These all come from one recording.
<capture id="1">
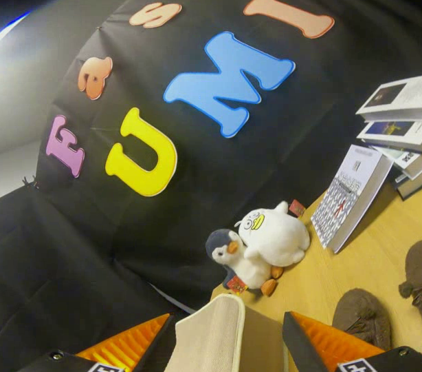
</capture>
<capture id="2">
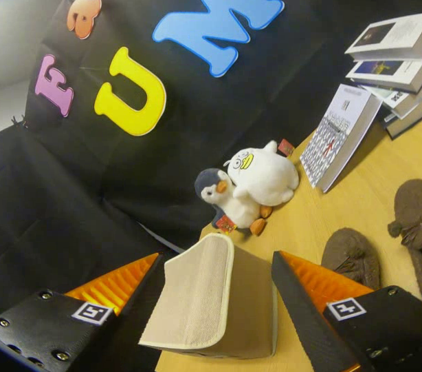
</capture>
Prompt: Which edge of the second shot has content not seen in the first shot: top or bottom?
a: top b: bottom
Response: b

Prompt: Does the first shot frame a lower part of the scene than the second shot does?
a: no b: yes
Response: a

